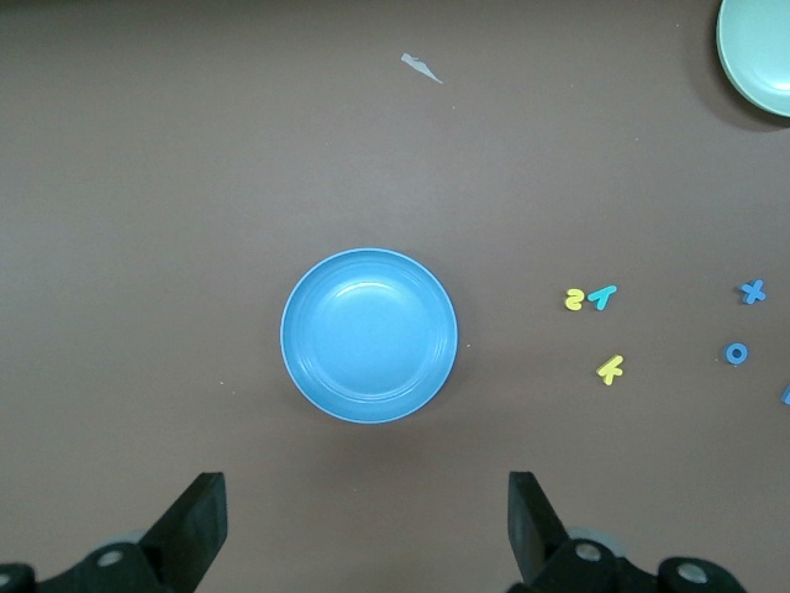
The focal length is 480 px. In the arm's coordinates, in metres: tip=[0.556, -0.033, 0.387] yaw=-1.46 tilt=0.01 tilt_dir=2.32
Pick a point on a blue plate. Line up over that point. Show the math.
Blue plate: at (368, 330)
Spot straight below the gripper: (393, 324)
Error right in the picture ≈ -0.029 m
Error up in the picture ≈ -0.006 m
Picture right, in the arm's axes = (cos(yaw), sin(yaw)) = (cos(-1.46), sin(-1.46)) = (0.111, -0.994)
Picture up, in the arm's axes = (-sin(yaw), cos(yaw)) = (0.994, 0.111)
Move = error right · picture right + error up · picture up = -0.029 · (0.111, -0.994) + (-0.006) · (0.994, 0.111) = (-0.009, 0.028) m
New position = tip + move = (0.556, -0.033) + (-0.009, 0.028) = (0.547, -0.005) m
Distance to move = √((-0.009)² + 0.028²) = 0.029 m
Lined up to begin with (within 0.02 m)? 0.029 ≥ 0.02, so no
